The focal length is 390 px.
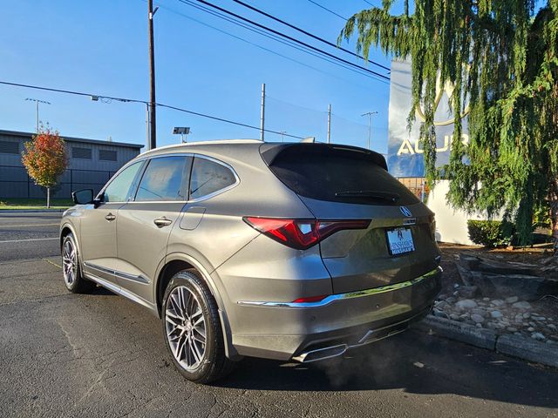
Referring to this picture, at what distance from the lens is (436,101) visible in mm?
5941

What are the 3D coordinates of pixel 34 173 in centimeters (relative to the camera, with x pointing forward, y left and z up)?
(2488, 1550, 224)

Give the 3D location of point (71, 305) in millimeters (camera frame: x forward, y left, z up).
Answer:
(4676, 2467, -1148)

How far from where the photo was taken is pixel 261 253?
95.2 inches

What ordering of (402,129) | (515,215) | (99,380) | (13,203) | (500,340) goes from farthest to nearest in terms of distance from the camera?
(13,203) → (402,129) → (515,215) → (500,340) → (99,380)

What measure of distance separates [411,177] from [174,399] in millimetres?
13545

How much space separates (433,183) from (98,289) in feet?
17.8

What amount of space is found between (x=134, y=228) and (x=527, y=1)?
5.57 m

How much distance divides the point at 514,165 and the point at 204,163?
4285mm

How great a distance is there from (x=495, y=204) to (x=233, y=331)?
497 centimetres

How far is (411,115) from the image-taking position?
609 cm

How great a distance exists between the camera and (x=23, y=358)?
3264 millimetres

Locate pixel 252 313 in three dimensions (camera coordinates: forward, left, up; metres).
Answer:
(2.46, 0.17, -0.65)

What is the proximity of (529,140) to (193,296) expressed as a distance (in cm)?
469

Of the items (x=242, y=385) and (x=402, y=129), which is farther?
(x=402, y=129)

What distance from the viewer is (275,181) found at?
103 inches

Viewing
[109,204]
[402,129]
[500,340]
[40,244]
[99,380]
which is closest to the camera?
[99,380]

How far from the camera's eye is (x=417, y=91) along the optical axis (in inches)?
232

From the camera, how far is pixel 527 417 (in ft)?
8.37

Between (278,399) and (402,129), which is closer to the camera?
(278,399)

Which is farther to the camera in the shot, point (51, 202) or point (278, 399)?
point (51, 202)

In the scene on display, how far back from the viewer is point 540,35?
16.9ft

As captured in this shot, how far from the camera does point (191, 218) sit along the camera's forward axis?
116 inches
